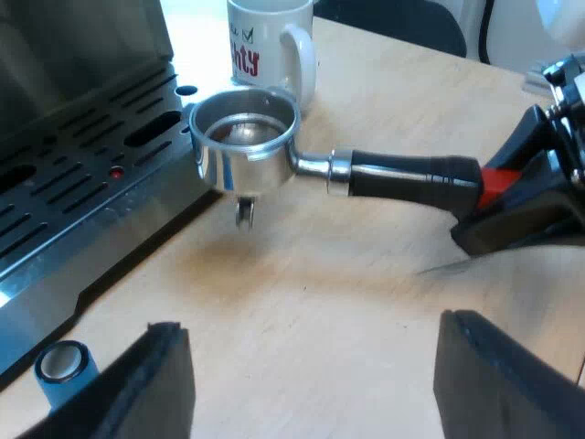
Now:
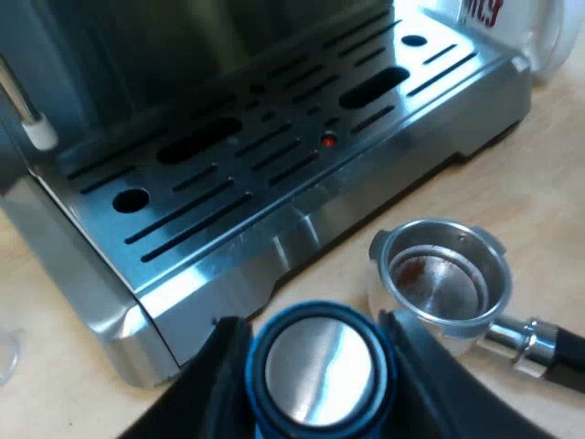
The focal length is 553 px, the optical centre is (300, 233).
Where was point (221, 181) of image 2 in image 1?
[18, 217]
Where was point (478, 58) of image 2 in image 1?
hidden
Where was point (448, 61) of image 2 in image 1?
hidden
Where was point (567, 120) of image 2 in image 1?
[323, 141]
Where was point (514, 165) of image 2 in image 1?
hidden
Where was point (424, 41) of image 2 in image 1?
[195, 90]
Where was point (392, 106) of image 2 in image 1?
[170, 141]
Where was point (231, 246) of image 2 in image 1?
[30, 267]
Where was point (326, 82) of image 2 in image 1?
[112, 128]
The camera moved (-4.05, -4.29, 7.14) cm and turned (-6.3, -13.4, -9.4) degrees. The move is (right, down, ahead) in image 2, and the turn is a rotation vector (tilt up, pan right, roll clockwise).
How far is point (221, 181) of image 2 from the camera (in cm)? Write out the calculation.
Same point in image 1: (18, 217)
Lens distortion: small
Without the rotation = (18, 217) rotated by (6.3, 13.4, 9.4) degrees = (174, 127)
Disparity in y = 127 - 181 = -54 px
Pixels from centre = 127 - 233 = -106 px
Depth = (focal length · move down - pixels from centre · move ahead) / disparity = (553 · (-4.29) - (-106) · 7.14) / (-54) = (-2372.37 - (-756.84)) / (-54) = -1615.53 / (-54) = 29.9 cm
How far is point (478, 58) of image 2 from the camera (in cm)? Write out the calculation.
Same point in image 1: hidden, so can't triangulate
Depth ≈ 36.7 cm
